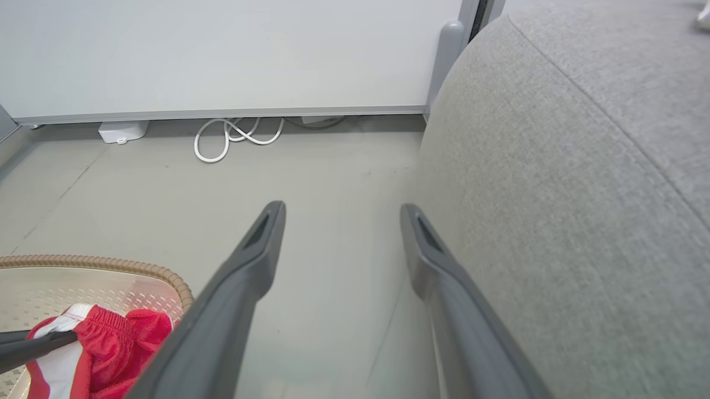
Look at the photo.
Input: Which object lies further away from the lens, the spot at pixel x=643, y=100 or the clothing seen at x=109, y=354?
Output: The clothing seen at x=109, y=354.
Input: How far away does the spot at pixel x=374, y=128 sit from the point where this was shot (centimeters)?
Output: 69.7 cm.
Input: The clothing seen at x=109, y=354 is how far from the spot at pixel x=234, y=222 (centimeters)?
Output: 28.1 cm.
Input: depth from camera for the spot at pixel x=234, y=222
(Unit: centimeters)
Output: 50.9 cm.
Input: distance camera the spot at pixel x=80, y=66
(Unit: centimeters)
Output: 51.4 cm.
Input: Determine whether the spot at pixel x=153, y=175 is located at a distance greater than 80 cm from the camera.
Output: No.
